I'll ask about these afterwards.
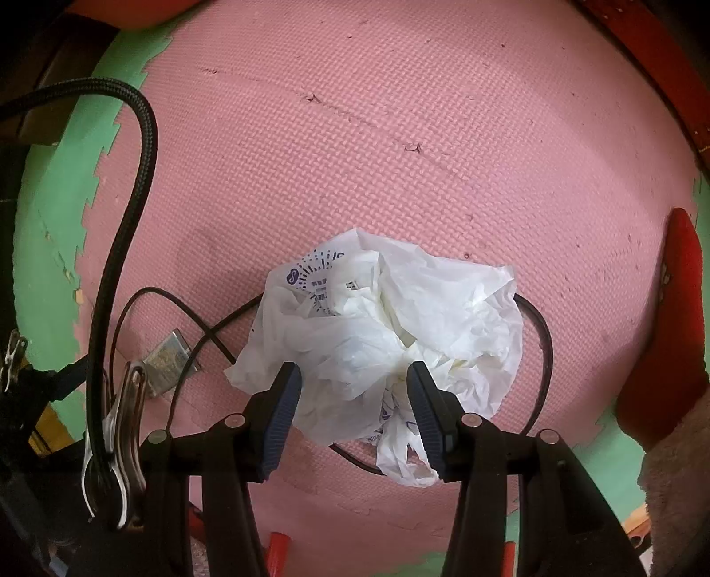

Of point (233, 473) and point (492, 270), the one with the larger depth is point (492, 270).
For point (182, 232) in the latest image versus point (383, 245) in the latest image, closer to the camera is point (383, 245) in the latest image.
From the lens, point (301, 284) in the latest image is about 143 millimetres away.
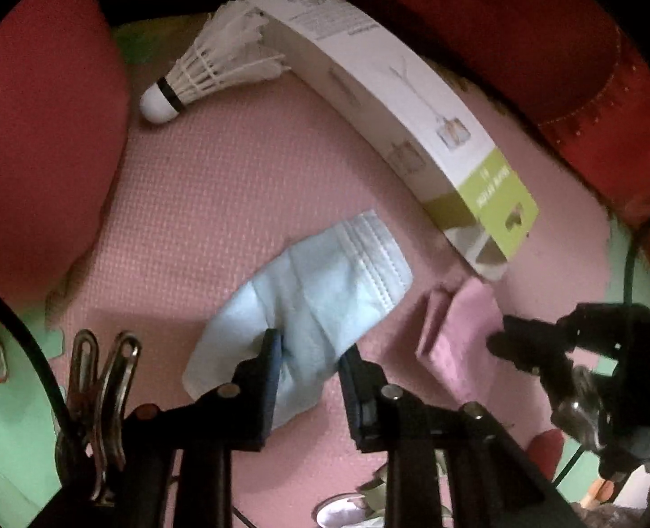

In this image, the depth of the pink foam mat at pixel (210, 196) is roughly 131 millimetres.
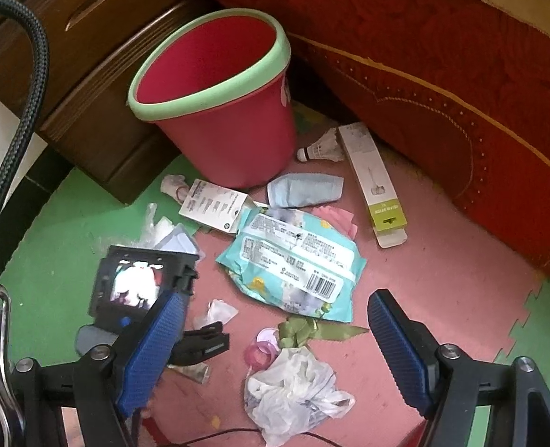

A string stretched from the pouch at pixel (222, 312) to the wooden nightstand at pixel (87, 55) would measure 475 millimetres.
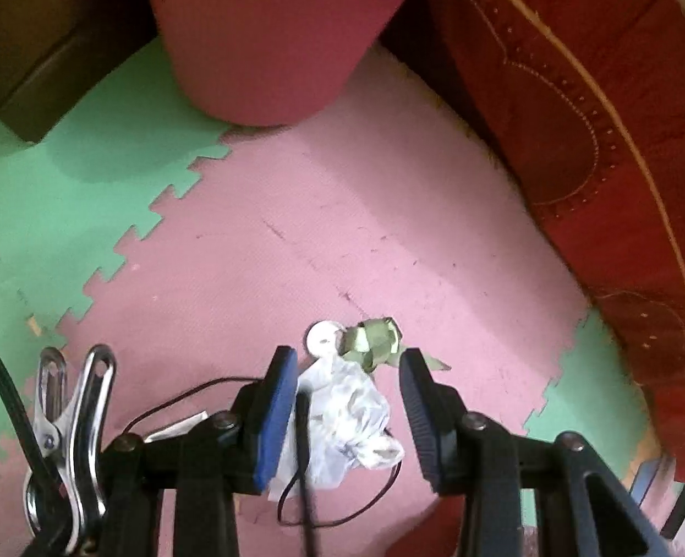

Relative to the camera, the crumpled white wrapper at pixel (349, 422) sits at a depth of 305 millimetres.
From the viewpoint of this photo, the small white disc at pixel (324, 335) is 341 millimetres away.
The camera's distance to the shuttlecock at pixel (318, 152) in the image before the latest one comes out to 495 millimetres.
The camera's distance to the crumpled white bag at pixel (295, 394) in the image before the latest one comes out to 341 millimetres.
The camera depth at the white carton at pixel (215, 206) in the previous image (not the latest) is 498 millimetres.
